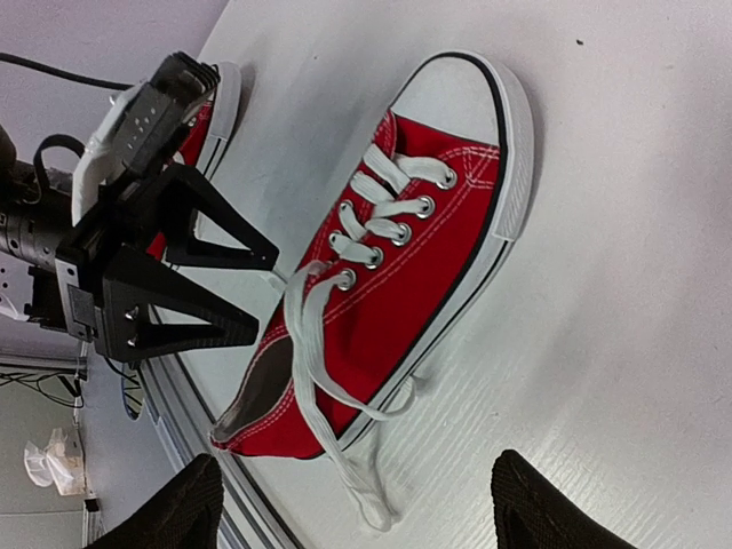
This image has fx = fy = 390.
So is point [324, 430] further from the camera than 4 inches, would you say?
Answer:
yes
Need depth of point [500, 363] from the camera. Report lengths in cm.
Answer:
17.9 centimetres
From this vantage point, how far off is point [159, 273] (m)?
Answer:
0.161 metres
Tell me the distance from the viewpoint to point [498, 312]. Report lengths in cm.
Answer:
18.4 centimetres
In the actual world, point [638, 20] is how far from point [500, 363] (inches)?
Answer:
7.9 inches
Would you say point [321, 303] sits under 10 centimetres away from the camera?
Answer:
no
